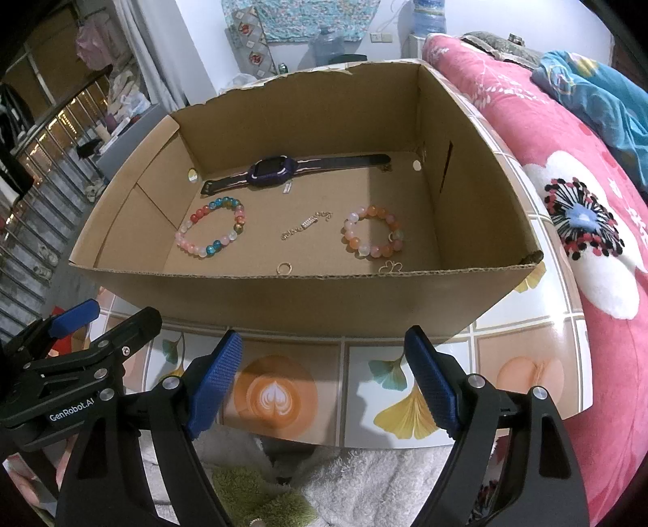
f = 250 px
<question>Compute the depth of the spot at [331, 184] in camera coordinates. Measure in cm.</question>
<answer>25.4 cm.</answer>
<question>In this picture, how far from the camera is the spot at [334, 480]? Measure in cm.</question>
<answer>12.9 cm.</answer>
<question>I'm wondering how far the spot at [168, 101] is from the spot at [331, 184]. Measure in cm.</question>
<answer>184.7 cm.</answer>
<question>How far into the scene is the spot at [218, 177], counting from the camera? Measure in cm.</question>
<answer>30.3 cm.</answer>
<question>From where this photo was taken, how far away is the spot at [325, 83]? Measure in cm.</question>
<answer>19.9 cm.</answer>
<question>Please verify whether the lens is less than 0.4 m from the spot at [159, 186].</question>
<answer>Yes.</answer>
